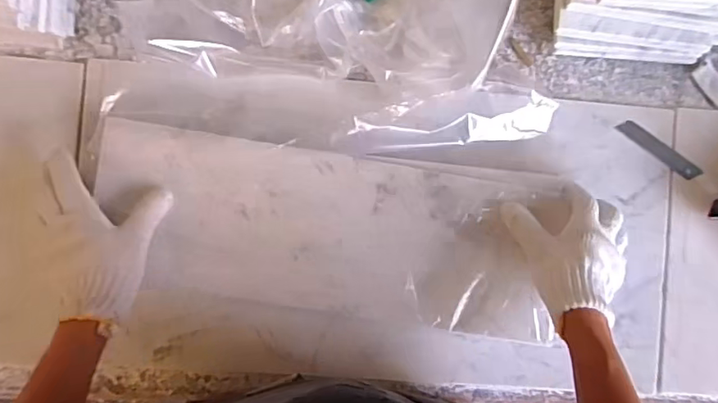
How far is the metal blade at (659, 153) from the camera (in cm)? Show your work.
Edges: (620, 123), (696, 176)
Physical size ~ 9.6 cm
Size in the image = sqrt((696 - 620)**2 + (176 - 123)**2) = 93 px
Focal length ~ 540 px
Distance from the camera = focal length * physical size / size in the image = 540 * 9.6 / 93 = 55.7 cm
